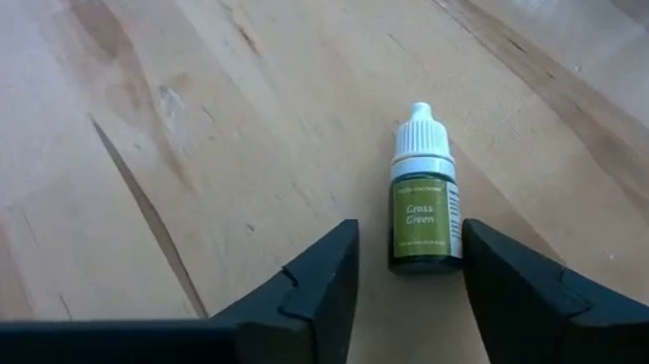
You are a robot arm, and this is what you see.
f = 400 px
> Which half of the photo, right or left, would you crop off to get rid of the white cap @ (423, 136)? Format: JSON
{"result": "right"}
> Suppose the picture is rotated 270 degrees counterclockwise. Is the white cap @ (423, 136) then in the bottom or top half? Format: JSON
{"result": "bottom"}
